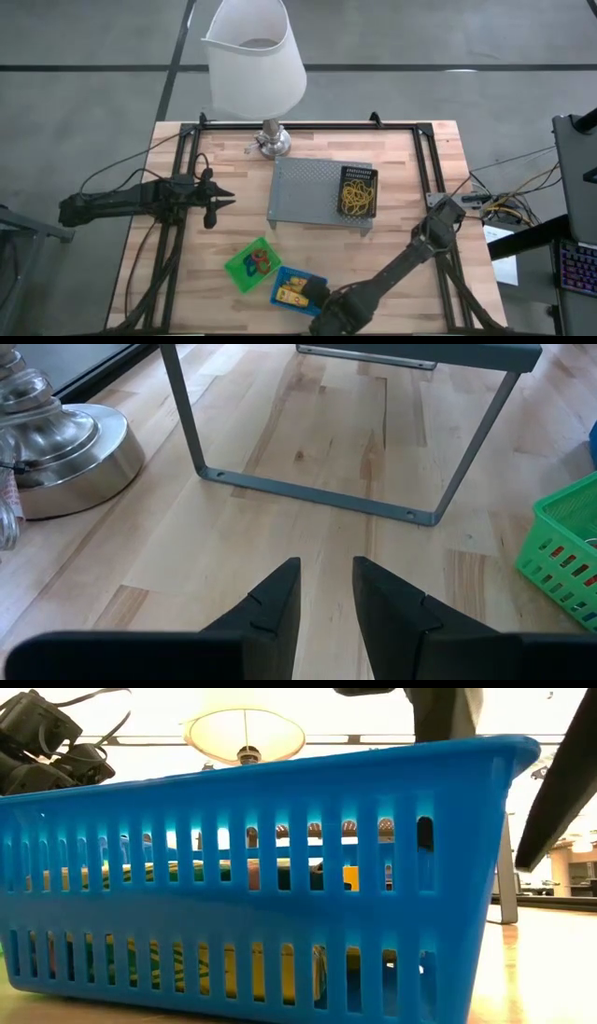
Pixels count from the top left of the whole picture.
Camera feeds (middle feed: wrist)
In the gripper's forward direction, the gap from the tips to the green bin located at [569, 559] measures 6.0 cm.
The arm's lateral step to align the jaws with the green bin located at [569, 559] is 14.6 cm to the right.
